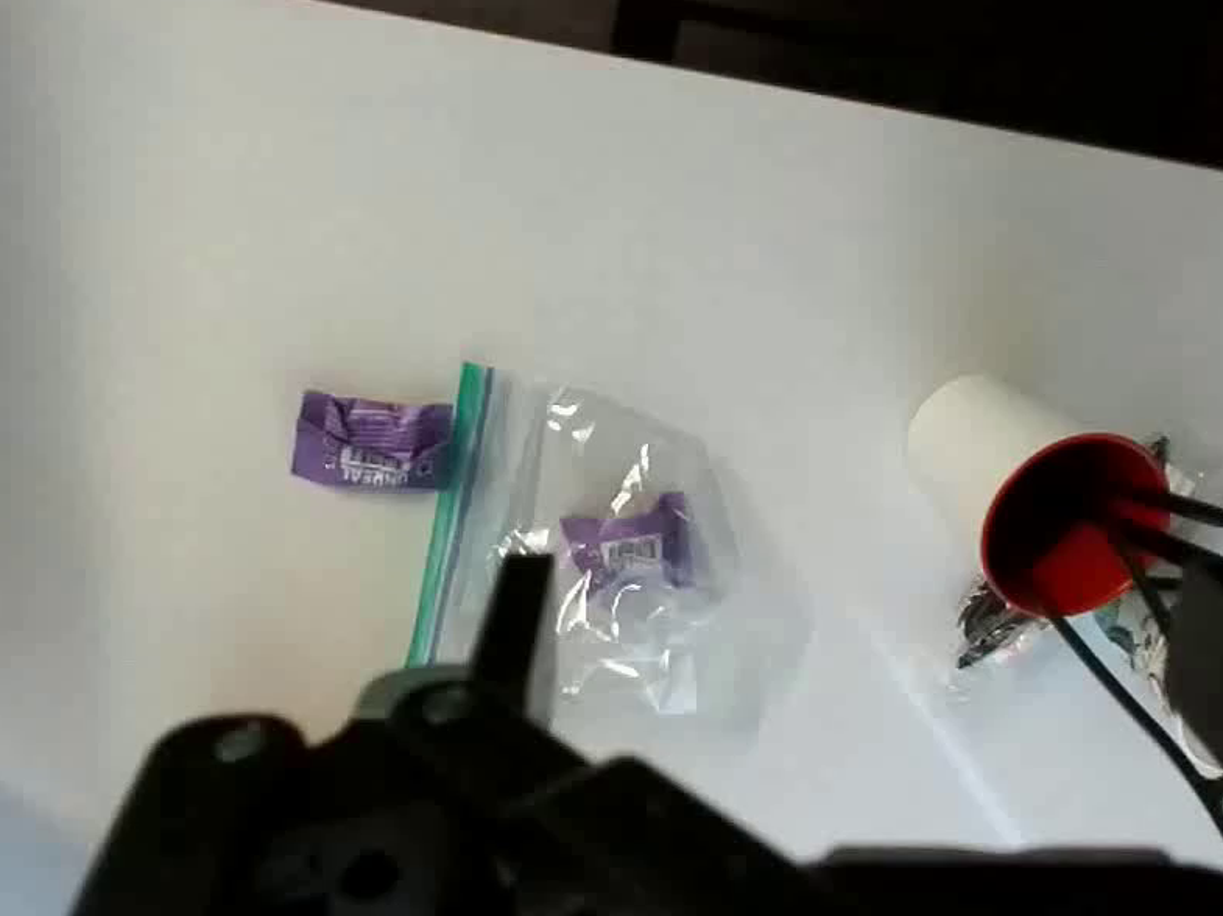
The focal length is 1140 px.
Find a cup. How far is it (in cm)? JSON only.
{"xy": [1018, 468], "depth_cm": 47.6}
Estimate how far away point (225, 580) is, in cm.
55.2
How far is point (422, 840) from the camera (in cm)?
11.3
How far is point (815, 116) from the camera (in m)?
0.511
